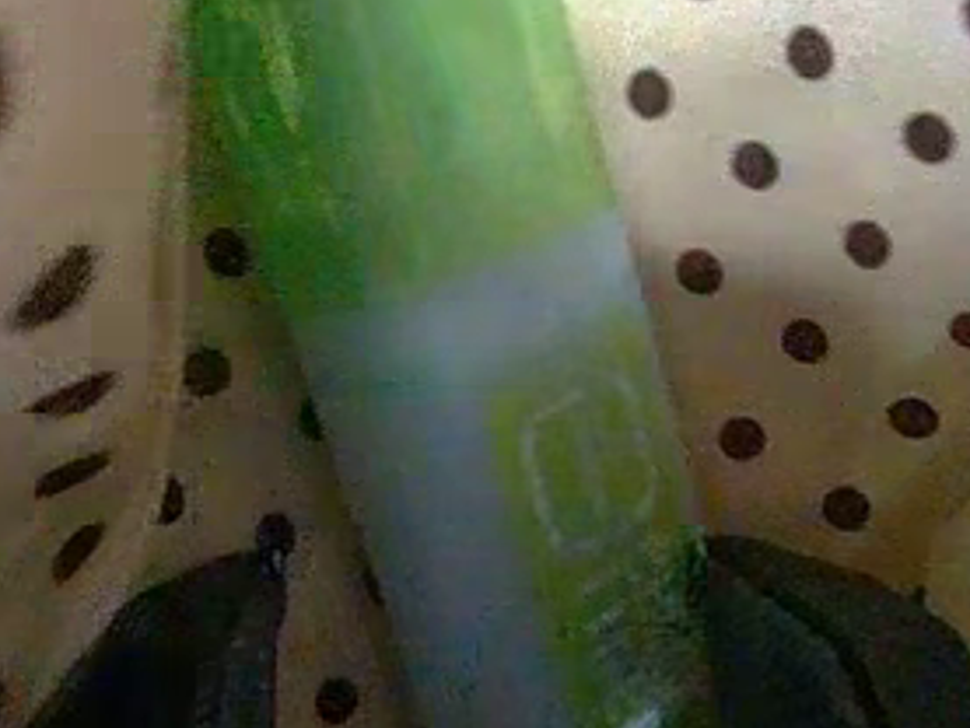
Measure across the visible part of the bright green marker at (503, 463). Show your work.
Physical size: about 2.3 cm
Opposite edges: (348, 505), (673, 418)
Size in pixels = sqrt((673 - 348)^2 + (505 - 418)^2) = 336 px
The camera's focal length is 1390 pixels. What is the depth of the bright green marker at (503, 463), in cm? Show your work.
Depth = focal length * physical size / size in pixels = 1390 * 2.3 / 336 = 9.5 cm
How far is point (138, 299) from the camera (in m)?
0.071
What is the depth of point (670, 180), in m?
0.102
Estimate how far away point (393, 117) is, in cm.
8.5
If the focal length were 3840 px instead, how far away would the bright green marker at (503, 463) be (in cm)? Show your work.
Depth = focal length * physical size / size in pixels = 3840 * 2.3 / 336 = 26.3 cm
